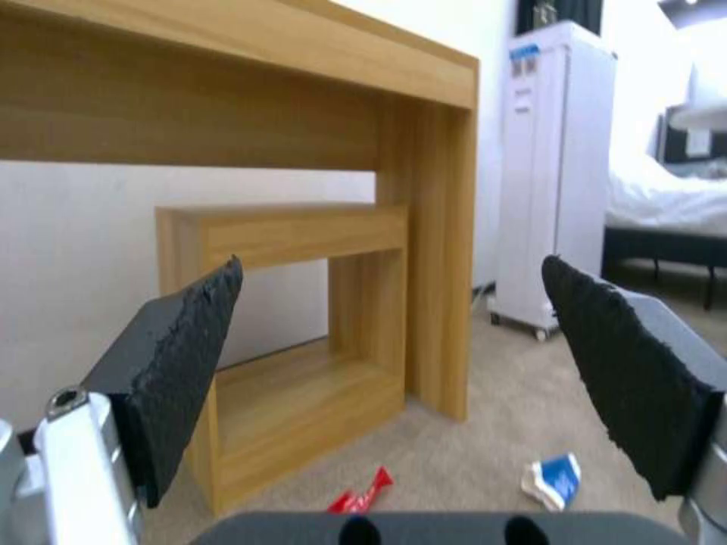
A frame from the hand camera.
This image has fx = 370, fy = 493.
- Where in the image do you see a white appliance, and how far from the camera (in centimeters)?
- x=556, y=174, 153.4 cm
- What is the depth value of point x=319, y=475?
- around 87.6 cm
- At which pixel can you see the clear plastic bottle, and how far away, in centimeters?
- no clear plastic bottle visible
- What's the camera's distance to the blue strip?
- around 160.0 cm
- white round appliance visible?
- nope
